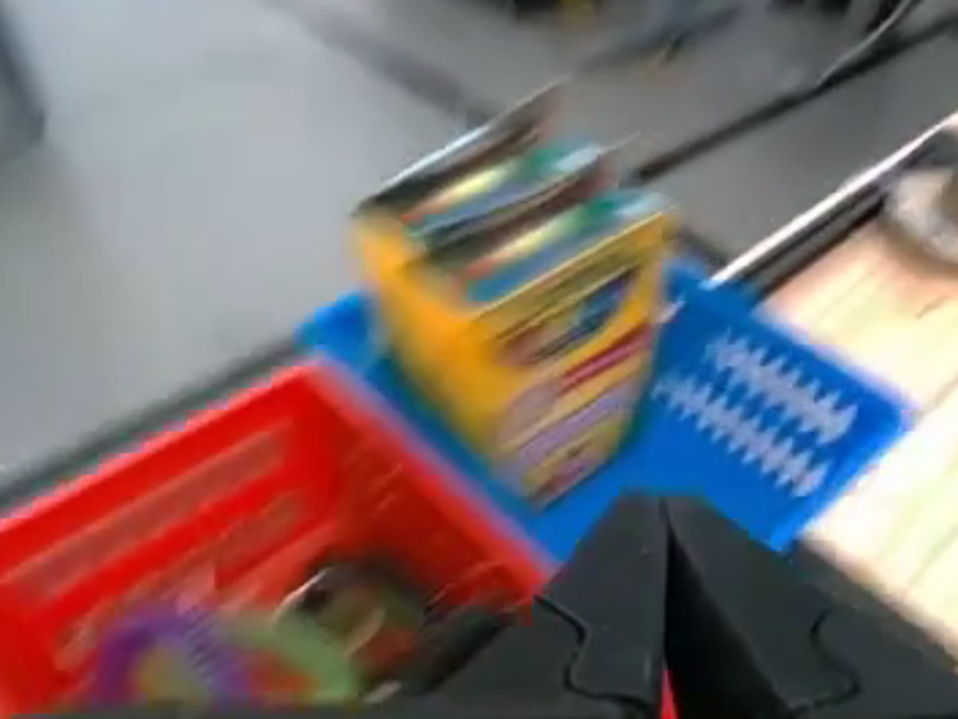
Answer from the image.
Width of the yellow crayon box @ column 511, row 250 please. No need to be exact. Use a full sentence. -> The breadth of the yellow crayon box @ column 511, row 250 is about 10 cm.
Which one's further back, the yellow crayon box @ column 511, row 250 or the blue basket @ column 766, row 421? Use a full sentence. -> Ranking the yellow crayon box @ column 511, row 250 and the blue basket @ column 766, row 421 by depth, the farther comes out as the blue basket.
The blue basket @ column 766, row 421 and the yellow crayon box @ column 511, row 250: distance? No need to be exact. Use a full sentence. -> The blue basket @ column 766, row 421 and the yellow crayon box @ column 511, row 250 sit about 11 cm from each other.
